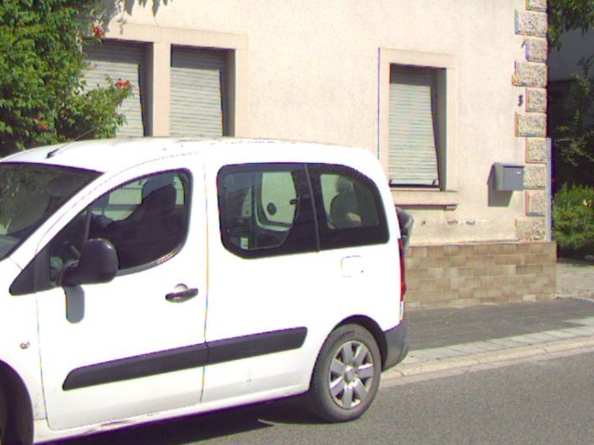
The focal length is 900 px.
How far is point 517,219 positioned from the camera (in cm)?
1237

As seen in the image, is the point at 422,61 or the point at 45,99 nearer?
the point at 45,99

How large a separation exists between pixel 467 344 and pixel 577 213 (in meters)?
11.3

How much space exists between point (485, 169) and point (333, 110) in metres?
2.46

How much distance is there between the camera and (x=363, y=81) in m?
10.7

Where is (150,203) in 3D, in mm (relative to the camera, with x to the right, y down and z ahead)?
(-822, -98, 5067)

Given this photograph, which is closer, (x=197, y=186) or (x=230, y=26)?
(x=197, y=186)

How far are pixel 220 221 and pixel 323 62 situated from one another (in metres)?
5.39

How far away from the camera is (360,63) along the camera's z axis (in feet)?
34.8

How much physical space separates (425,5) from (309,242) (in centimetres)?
615

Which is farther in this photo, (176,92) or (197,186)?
(176,92)

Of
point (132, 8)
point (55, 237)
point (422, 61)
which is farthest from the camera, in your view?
point (422, 61)

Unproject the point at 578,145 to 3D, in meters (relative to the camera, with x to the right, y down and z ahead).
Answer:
(6.65, -1.89, 24.28)

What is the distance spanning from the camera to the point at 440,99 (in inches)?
452

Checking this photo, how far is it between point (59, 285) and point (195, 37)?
5130mm

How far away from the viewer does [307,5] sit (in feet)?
33.1

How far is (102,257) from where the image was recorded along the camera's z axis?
15.2ft

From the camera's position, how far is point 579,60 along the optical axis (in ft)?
83.8

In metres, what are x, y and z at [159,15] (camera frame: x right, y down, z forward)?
(-1.36, -2.01, 8.94)

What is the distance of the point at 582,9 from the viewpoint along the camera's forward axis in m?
22.6

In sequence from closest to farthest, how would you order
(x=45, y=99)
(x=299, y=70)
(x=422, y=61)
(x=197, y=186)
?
(x=197, y=186), (x=45, y=99), (x=299, y=70), (x=422, y=61)

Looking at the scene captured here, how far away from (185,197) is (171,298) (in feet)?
1.90

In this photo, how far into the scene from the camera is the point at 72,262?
4581 mm
